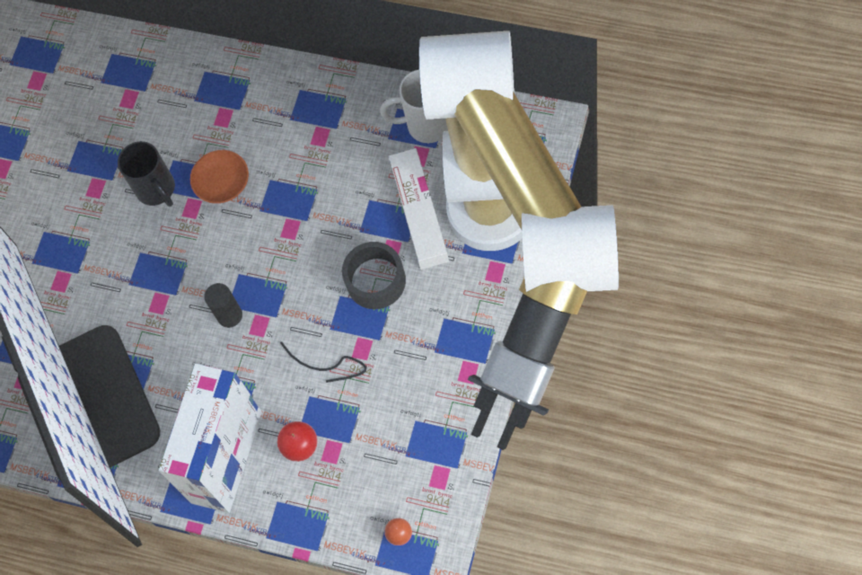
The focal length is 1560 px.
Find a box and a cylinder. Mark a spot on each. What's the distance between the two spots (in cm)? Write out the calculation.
Box: at (418, 208), depth ≈ 244.1 cm
Cylinder: at (223, 305), depth ≈ 235.8 cm
Gap across the image ≈ 33.0 cm
Depth gap = 244.1 - 235.8 = 8.3 cm
Total distance = sqrt(gap across the image^2 + depth gap^2) = sqrt(33.0^2 + 8.3^2) = 34.0 cm
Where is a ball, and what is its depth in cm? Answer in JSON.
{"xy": [398, 531], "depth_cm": 225.0}
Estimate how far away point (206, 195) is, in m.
2.518
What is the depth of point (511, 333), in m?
1.952
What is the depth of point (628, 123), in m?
3.308
